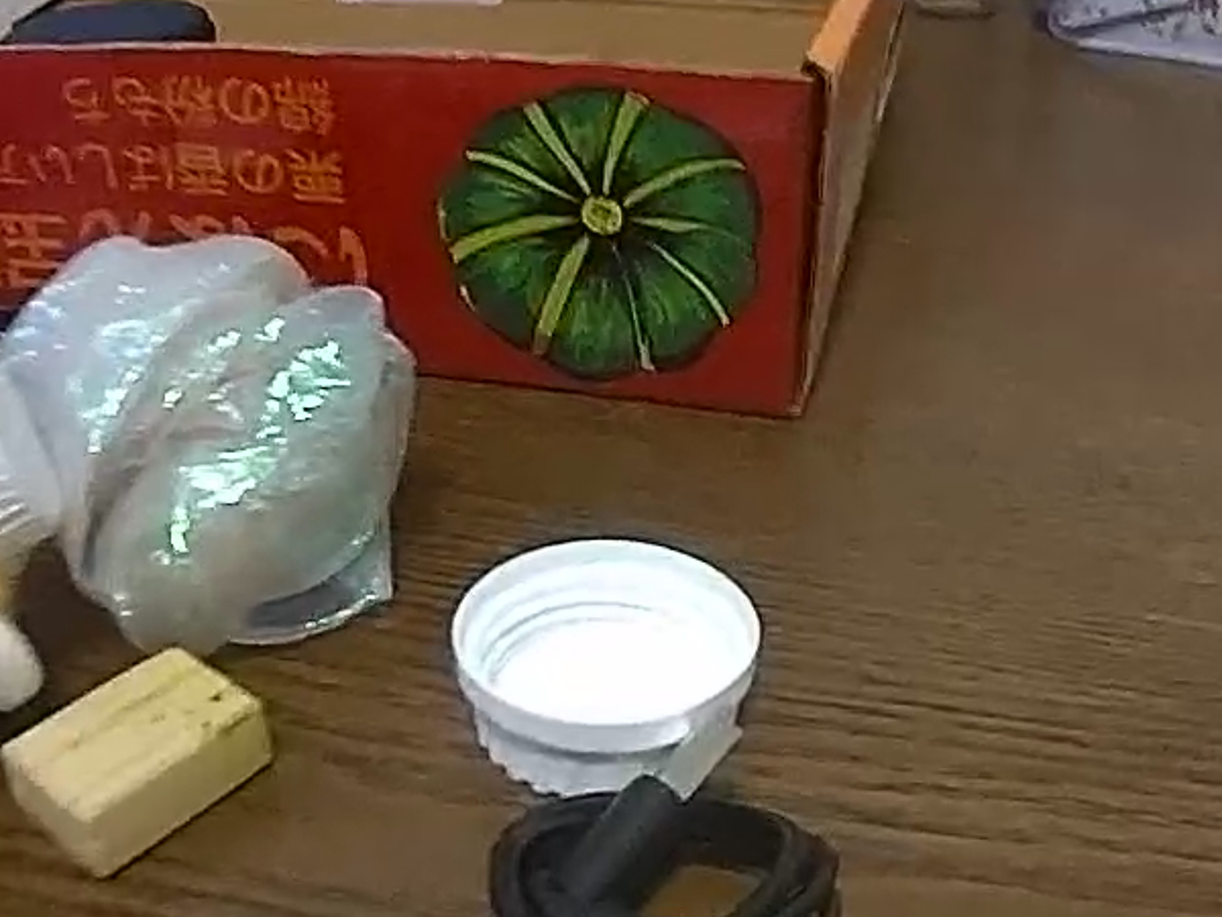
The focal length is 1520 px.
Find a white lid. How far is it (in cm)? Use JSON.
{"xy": [607, 646], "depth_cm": 19.9}
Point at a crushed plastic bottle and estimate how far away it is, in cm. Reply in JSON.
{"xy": [218, 457], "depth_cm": 20.1}
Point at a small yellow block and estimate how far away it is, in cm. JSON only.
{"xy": [137, 754], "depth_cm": 18.4}
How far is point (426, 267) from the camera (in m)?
0.28
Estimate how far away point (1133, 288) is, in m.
0.35
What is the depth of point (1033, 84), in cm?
48.6
